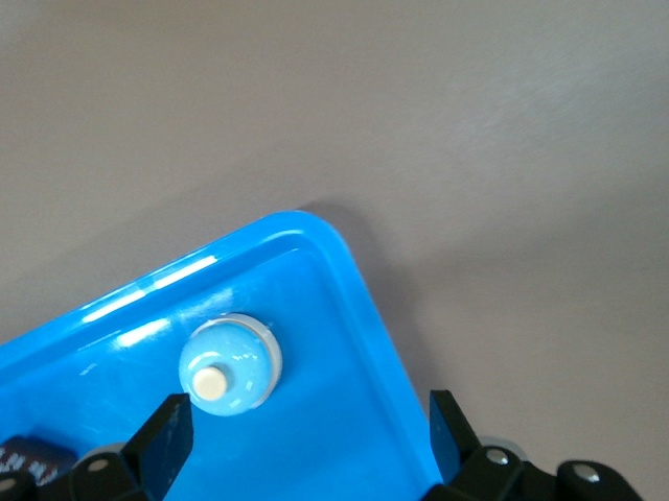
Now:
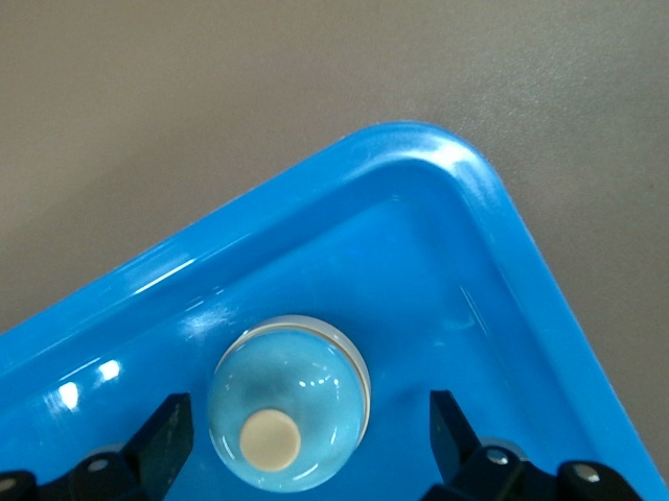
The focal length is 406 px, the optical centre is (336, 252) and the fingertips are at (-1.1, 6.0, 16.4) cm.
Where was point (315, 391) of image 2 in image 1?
[241, 360]
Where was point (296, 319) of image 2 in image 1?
[239, 317]
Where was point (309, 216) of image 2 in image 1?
[245, 258]
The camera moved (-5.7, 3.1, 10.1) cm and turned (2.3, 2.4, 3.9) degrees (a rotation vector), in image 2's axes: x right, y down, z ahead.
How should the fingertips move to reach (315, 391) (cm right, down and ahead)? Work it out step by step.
Same point in image 1: (241, 360)
Lens distortion: small
Corrected for the turn = (241, 360) rotated by (-2.3, -2.4, -3.9) degrees = (230, 386)
Parallax in x = 230 - 315 = -85 px
Pixels from centre = 230 - 336 = -106 px
Depth = (focal length × move right - pixels from centre × move ahead) / parallax = (406 × (-5.7) - (-106) × 10.1) / (-85) = (-2314.2 - (-1070.6)) / (-85) = -1243.6 / (-85) = 14.6 cm
Right of the camera = (x - centre x) × depth / focal length = (315 - 336) × 14.6 / 406 = -0.8 cm
Down from the camera = (y - centre y) × depth / focal length = (391 - 252) × 14.6 / 406 = 5.0 cm
From the fingertips = (right, down, depth) - fingertips = (-0.8, 5.0, 14.6) - (-1.1, 6.0, 16.4) = (0.3, -1.0, -1.8) cm
Between the fingers? maybe
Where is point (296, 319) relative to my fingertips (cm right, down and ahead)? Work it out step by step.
Same point in image 1: (239, 317)
Lens distortion: small
Corrected for the turn = (239, 317) rotated by (-2.3, -2.4, -3.9) degrees = (225, 342)
Parallax in x = 225 - 296 = -71 px
Pixels from centre = 225 - 336 = -111 px
Depth = (focal length × move right - pixels from centre × move ahead) / parallax = (406 × (-5.7) - (-111) × 10.1) / (-71) = (-2314.2 - (-1121.1)) / (-71) = -1193.1 / (-71) = 16.8 cm
Right of the camera = (x - centre x) × depth / focal length = (296 - 336) × 16.8 / 406 = -1.7 cm
Down from the camera = (y - centre y) × depth / focal length = (319 - 252) × 16.8 / 406 = 2.8 cm
From the fingertips = (right, down, depth) - fingertips = (-1.7, 2.8, 16.8) - (-1.1, 6.0, 16.4) = (-0.6, -3.2, 0.4) cm
Between the fingers? no
